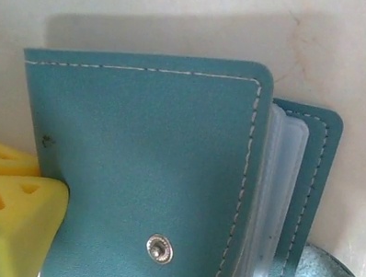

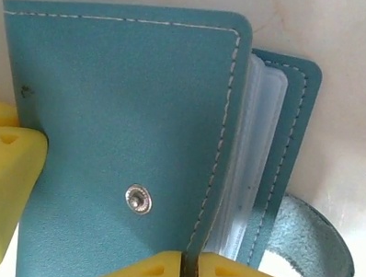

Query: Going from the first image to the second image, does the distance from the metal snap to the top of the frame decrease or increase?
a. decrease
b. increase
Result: a
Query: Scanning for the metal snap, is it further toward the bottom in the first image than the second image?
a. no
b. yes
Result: b
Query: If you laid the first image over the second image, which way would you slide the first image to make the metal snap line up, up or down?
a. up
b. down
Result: a
